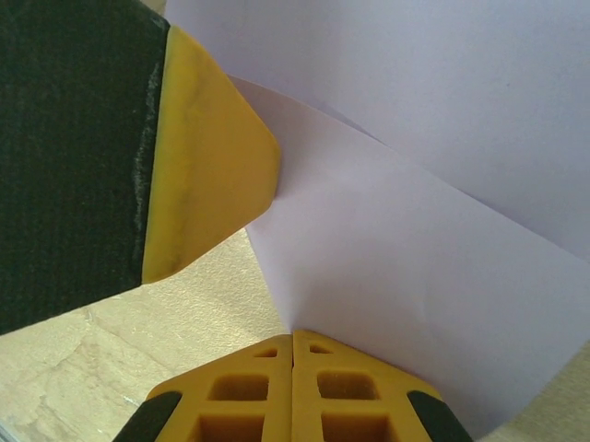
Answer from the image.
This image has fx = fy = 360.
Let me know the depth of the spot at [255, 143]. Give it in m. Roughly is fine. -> 0.07 metres
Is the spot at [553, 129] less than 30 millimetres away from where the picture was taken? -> Nope
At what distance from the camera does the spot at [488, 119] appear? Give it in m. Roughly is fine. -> 0.06 metres
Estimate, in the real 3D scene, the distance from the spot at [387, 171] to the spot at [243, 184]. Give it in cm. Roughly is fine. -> 3 centimetres
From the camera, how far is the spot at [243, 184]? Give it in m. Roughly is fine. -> 0.07 metres
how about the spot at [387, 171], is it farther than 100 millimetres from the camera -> Nope
